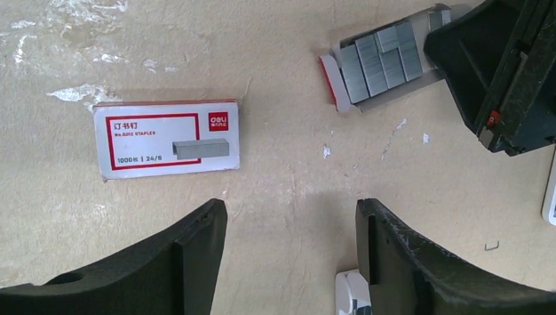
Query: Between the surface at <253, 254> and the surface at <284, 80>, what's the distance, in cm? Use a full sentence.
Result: The estimated distance from the surface at <284, 80> to the surface at <253, 254> is 10.9cm.
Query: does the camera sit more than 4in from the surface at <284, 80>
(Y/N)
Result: Y
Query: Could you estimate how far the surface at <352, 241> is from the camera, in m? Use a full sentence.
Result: In this image, the depth of the surface at <352, 241> is roughly 0.257m.
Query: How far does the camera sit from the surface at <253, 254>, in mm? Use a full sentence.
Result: The z-distance from the camera to the surface at <253, 254> is 244mm.
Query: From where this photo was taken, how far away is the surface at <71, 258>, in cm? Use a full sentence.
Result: From the viewpoint of this photo, the surface at <71, 258> is 22.0cm away.
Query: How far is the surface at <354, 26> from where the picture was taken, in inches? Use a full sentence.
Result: From the lens, the surface at <354, 26> is about 8.6in away.
